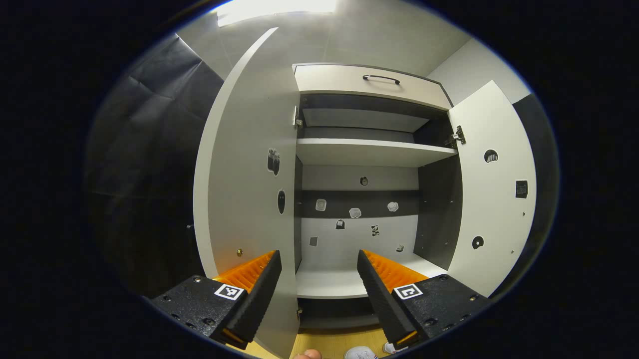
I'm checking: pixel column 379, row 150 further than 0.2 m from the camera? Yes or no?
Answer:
Yes
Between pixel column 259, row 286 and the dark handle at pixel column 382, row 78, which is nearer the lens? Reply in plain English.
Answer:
In the comparison between the dark handle at pixel column 382, row 78 and pixel column 259, row 286, the closer to the camera is pixel column 259, row 286.
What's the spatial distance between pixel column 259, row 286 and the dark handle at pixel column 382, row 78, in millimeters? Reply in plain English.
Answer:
The vector from pixel column 259, row 286 to the dark handle at pixel column 382, row 78 has a length of 569 mm.
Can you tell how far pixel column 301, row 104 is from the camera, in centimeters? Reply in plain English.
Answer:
Pixel column 301, row 104 appears at a camera distance of 42.2 cm.
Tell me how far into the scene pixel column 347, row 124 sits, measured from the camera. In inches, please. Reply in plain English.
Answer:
Along the camera's viewing axis, pixel column 347, row 124 is 21.8 in out.
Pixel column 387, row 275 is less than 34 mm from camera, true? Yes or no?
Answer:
No
